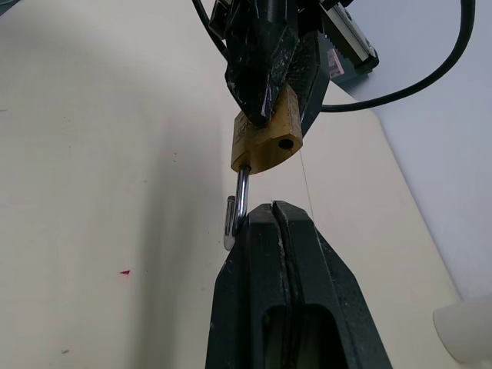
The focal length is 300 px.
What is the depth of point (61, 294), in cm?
16.3
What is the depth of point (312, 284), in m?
0.060
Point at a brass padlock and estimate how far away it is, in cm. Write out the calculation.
Pixel: (262, 147)
Opposite edges: (231, 156), (298, 113)
Apparent size = sqrt((298 - 231)^2 + (156 - 113)^2) = 80 px
True size: about 2.7 cm
Depth = focal length * true size / apparent size = 300 * 2.7 / 80 = 10.1 cm
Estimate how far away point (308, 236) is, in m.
0.071
